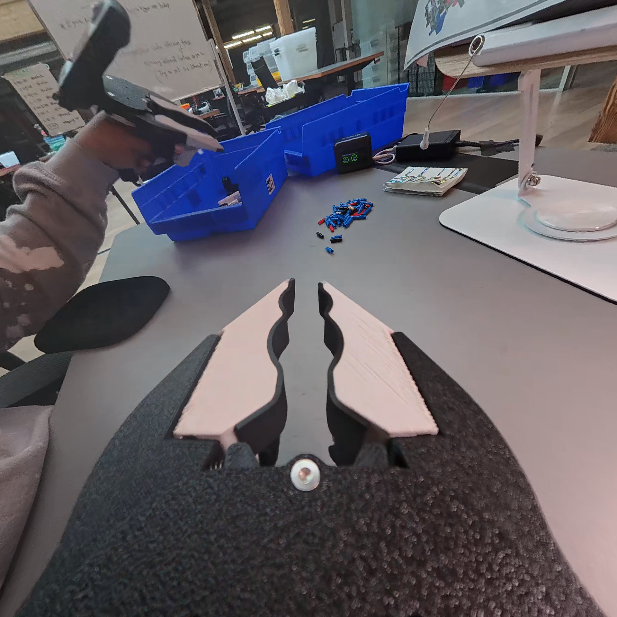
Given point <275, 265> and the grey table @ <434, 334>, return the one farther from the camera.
point <275, 265>
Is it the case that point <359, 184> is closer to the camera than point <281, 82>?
yes
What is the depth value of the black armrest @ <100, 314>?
approx. 34.7 cm
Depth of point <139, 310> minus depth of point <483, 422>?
approx. 27.3 cm
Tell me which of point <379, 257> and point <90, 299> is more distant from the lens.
point <90, 299>
